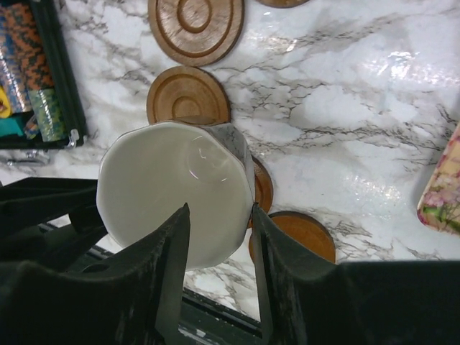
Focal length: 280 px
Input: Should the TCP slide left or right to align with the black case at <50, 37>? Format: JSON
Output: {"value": "left"}
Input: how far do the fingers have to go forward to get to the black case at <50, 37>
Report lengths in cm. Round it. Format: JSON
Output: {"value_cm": 28}
